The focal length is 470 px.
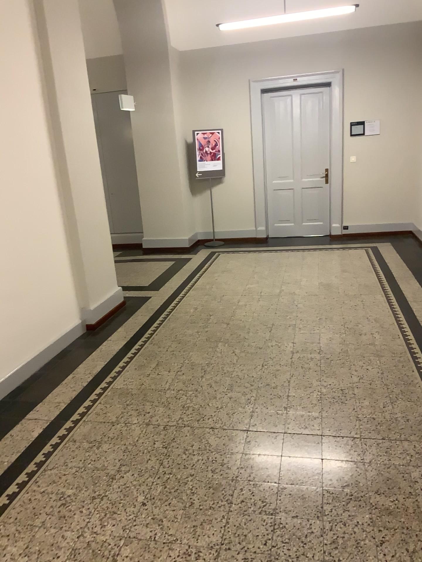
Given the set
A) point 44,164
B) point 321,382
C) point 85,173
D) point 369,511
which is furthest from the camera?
point 85,173

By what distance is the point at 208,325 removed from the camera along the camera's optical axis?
4.17 metres

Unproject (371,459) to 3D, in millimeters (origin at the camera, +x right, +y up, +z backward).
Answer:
(792, -904, -2293)

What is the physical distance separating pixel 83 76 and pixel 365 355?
338 cm

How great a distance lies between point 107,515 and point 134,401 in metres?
0.96

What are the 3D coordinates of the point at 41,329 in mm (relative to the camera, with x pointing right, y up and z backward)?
(-1327, -430, -3684)

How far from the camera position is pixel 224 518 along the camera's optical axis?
2016 mm

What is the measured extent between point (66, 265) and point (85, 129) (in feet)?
4.17

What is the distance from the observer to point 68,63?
4016 mm

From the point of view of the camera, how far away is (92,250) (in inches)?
172

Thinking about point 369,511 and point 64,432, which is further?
point 64,432

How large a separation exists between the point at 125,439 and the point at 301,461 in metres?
0.97

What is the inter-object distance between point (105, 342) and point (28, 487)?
176cm

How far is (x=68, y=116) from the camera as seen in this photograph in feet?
13.3

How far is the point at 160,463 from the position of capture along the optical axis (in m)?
2.38

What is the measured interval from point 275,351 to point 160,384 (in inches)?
36.4

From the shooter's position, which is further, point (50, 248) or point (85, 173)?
point (85, 173)

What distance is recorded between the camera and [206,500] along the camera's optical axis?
2117 mm

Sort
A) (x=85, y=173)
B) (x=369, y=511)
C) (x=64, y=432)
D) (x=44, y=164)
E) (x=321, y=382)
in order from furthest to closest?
(x=85, y=173)
(x=44, y=164)
(x=321, y=382)
(x=64, y=432)
(x=369, y=511)

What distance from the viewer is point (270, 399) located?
290 centimetres

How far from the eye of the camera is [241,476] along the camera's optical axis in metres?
2.25

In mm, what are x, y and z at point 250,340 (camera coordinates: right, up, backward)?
(329, -532, -3793)
